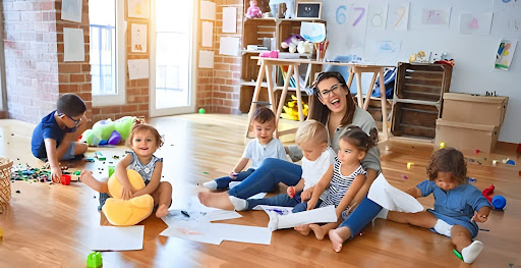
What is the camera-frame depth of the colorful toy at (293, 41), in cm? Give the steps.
Edge pixels: (282, 40), (304, 40)
True span across the line of sight ≈ 23.8 cm
Apparent span = 304 - 282 = 22 px
Focal length ≈ 470 px
Distance from the camera = focal length × true span / apparent span = 470 × 23.8 / 22 = 508.5 cm
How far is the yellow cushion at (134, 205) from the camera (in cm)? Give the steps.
Edge pixels: (127, 169), (127, 226)
True span across the line of sight ≈ 23.4 cm
Apparent span = 226 - 169 = 57 px
Distance from the camera = focal length × true span / apparent span = 470 × 23.4 / 57 = 192.9 cm
